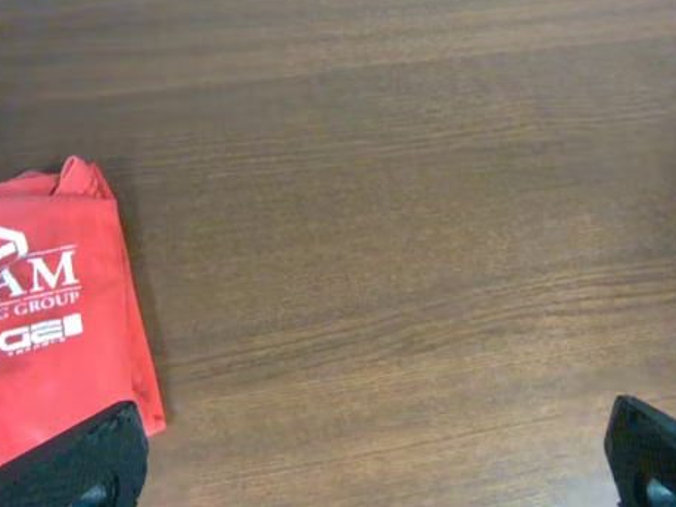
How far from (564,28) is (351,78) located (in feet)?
0.76

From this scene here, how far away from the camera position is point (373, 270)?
0.38 meters

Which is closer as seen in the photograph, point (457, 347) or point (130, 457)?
point (130, 457)

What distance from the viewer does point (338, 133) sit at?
0.43 metres

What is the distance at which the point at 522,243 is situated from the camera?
0.38 m

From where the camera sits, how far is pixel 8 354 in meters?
0.33

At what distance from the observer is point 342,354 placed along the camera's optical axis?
35.1cm

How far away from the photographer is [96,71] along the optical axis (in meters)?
0.46

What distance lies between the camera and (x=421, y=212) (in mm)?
395

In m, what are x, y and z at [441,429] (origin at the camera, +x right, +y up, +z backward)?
(0.072, -0.123, -0.328)

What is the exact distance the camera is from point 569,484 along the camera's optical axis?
310 millimetres

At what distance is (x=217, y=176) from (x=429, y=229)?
18.3 cm

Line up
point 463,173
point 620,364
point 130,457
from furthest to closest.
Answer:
1. point 463,173
2. point 620,364
3. point 130,457

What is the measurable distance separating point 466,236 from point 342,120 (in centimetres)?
15.4

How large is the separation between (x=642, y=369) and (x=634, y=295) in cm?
5.8

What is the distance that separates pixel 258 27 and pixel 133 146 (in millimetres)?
171

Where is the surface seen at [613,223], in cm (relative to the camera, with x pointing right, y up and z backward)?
(23.4, 2.6, -38.6)

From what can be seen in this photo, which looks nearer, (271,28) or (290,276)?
(290,276)

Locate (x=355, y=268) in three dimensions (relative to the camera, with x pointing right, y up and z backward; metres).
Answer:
(0.015, -0.012, -0.377)

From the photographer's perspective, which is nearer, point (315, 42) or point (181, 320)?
point (181, 320)

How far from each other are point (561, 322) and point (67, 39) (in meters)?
0.51

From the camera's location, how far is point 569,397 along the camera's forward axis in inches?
13.10

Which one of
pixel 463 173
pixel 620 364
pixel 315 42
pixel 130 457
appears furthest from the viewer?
pixel 315 42
